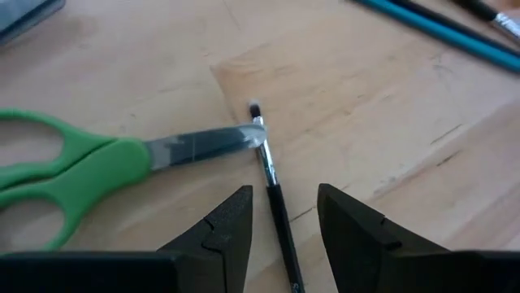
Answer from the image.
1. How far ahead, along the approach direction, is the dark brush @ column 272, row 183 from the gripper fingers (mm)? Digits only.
8
